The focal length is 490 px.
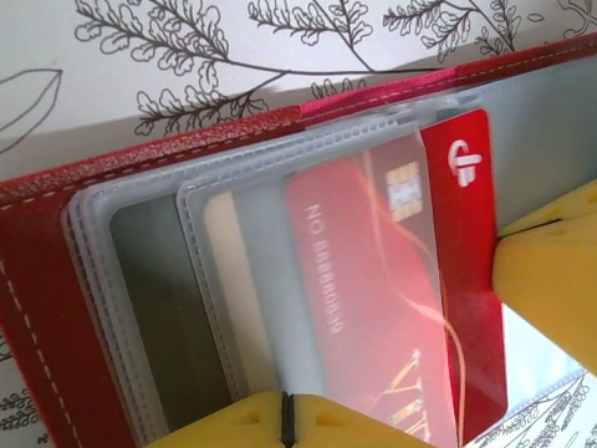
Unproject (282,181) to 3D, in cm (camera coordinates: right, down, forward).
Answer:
(-0.3, -0.7, 8.5)

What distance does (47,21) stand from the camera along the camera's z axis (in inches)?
2.82

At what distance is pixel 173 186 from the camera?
7.6 centimetres

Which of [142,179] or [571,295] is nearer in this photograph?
[142,179]

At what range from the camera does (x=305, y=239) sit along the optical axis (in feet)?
0.29

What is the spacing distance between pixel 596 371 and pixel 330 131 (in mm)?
73

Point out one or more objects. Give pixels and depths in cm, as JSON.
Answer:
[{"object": "tan card", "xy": [228, 290], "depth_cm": 8.3}, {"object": "red credit card", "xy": [373, 278], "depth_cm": 10.0}]

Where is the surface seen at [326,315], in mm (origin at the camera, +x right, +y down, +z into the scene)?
(5, 18, 95)

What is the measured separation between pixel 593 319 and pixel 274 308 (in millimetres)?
64

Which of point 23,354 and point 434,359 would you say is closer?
point 23,354

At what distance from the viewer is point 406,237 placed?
10.3 cm

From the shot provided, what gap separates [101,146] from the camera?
7.8 cm

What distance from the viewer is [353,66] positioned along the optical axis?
10.2 cm

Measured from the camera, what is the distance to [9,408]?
77 mm

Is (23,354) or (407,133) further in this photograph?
(407,133)

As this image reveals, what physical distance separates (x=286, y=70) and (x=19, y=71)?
4.6 cm

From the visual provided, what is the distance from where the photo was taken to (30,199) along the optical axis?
0.07m

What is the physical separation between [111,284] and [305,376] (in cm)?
4.3
